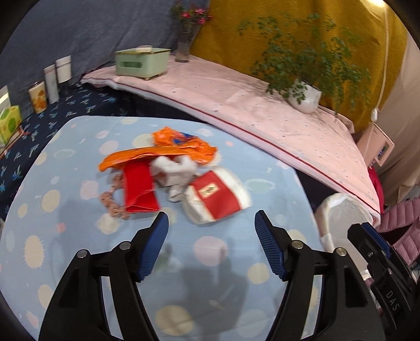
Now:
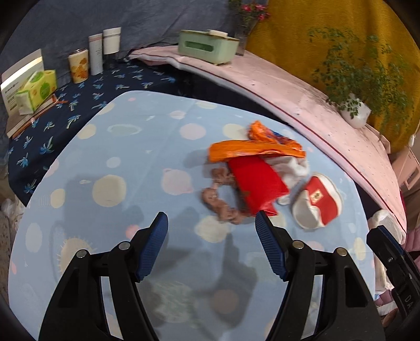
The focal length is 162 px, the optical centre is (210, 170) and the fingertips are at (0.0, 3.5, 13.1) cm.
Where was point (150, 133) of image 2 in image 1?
[79, 154]
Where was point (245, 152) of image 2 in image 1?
[121, 160]
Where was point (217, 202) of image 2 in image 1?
[106, 202]
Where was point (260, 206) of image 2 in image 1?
[129, 203]
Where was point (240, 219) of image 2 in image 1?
[125, 215]
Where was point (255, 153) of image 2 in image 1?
[129, 159]
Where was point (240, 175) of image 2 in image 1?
[127, 178]
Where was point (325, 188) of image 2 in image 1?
[222, 181]
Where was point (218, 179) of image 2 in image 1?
[115, 184]
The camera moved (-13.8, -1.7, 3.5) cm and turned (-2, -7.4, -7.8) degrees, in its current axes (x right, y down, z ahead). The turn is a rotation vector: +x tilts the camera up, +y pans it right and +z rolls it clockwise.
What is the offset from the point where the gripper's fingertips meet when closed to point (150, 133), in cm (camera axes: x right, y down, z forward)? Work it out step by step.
In image 1: (79, 154)
Lens distortion: too large to triangulate
Depth by eye ~ 26.8 cm
Right of the camera ~ -10.7 cm
Down from the camera ~ -6.6 cm
Offset = (right, down, depth) - fingertips = (-10.7, -6.6, 26.8) - (0.0, 3.5, 13.1) = (-10.7, -10.1, 13.7) cm
Between the fingers? no
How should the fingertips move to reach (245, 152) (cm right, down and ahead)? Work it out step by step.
In image 1: (121, 160)
Lens distortion: too large to triangulate
Depth by eye ~ 18.6 cm
Right of the camera = (x - centre x) * depth / focal length = (245 - 210) * 18.6 / 162 = 4.0 cm
Down from the camera = (y - centre y) * depth / focal length = (152 - 170) * 18.6 / 162 = -2.1 cm
Offset = (right, down, depth) - fingertips = (4.0, -2.1, 18.6) - (0.0, 3.5, 13.1) = (4.0, -5.6, 5.5) cm
Between the fingers? no
